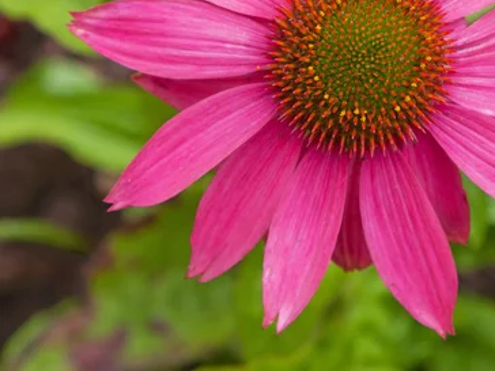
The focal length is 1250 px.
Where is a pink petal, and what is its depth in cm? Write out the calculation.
Location: (174, 38)
Edge pixels: (70, 25), (268, 49)
Apparent size = √((268 - 70)² + (49 - 25)²) = 199 px
Actual size ≈ 3.9 cm
Depth = focal length · actual size / apparent size = 1250 · 3.9 / 199 = 24.5 cm
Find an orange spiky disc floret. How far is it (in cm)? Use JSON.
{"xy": [359, 59], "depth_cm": 25.3}
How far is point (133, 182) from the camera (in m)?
0.235
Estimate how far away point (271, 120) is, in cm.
25.6
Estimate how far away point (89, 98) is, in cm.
34.7
